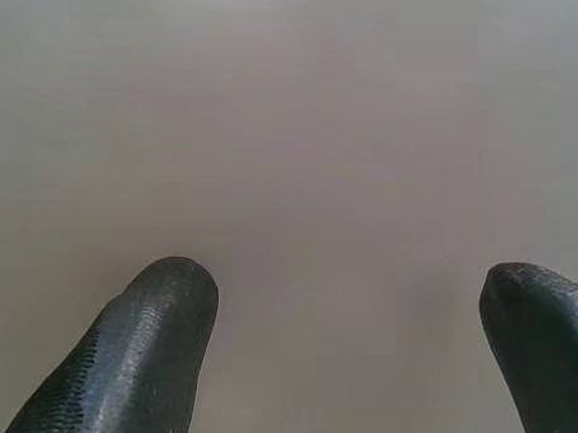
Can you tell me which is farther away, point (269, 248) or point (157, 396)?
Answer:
point (269, 248)
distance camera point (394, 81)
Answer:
approx. 0.113 m
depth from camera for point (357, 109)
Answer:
approx. 0.113 m
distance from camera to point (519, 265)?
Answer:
approx. 0.094 m
